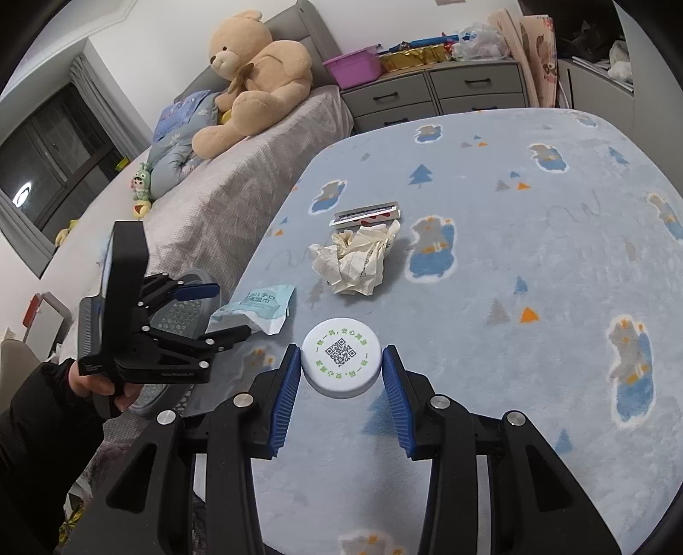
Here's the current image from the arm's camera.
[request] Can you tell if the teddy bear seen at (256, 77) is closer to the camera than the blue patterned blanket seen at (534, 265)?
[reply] no
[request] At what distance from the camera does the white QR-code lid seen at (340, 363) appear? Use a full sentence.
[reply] From where the picture was taken, the white QR-code lid seen at (340, 363) is about 11.6 cm away.
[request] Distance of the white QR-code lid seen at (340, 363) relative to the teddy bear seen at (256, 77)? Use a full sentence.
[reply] As the crow flies, the teddy bear seen at (256, 77) to the white QR-code lid seen at (340, 363) is 148.1 cm.
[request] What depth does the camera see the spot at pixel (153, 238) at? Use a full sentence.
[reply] Looking through the camera, the spot at pixel (153, 238) is about 56.9 cm away.
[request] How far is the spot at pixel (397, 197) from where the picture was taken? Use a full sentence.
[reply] The spot at pixel (397, 197) appears at a camera distance of 32.2 cm.
